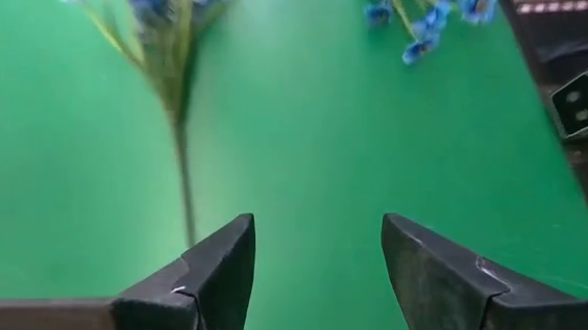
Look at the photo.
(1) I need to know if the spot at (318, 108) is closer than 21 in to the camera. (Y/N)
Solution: Y
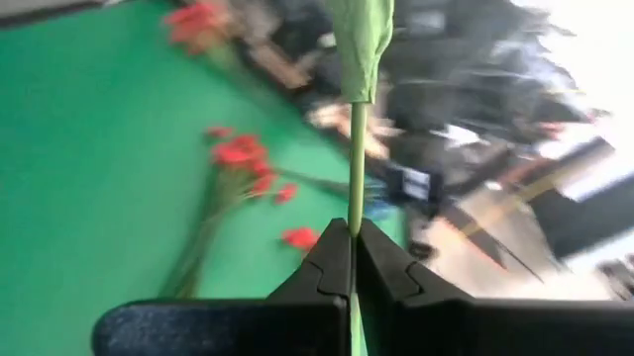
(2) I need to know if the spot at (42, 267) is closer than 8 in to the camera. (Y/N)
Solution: N
